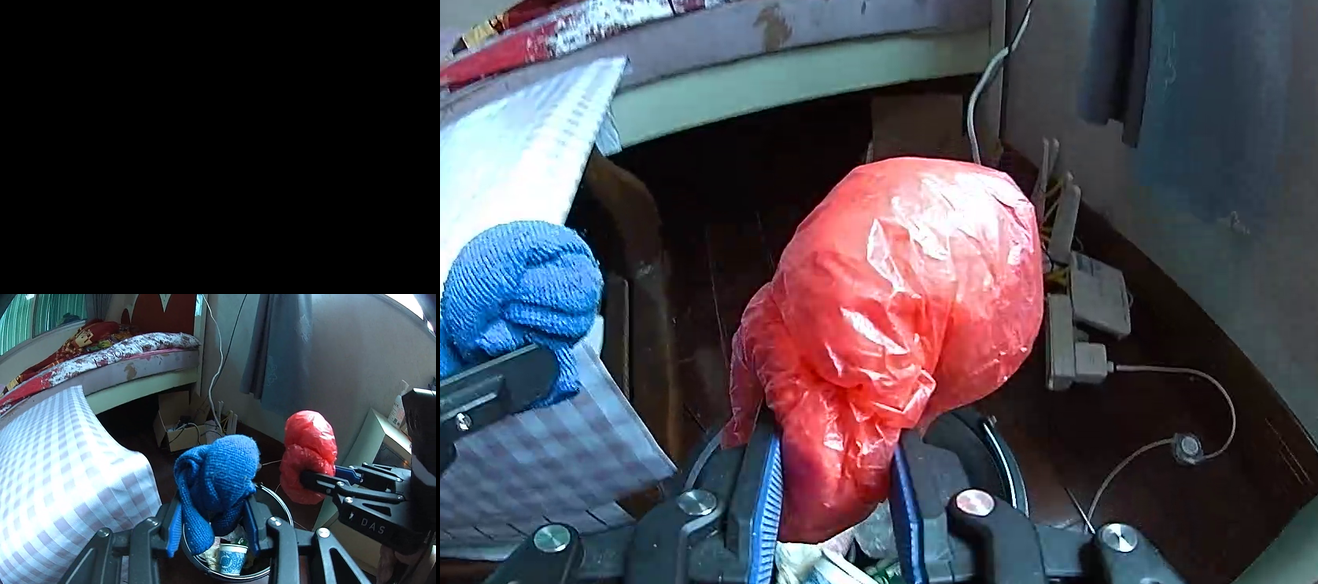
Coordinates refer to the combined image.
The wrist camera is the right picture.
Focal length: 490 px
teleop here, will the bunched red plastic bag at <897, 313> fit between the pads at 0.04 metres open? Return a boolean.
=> False
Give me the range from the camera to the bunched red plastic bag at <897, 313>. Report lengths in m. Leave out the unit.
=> 0.095
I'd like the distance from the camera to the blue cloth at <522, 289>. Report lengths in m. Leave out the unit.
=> 0.114
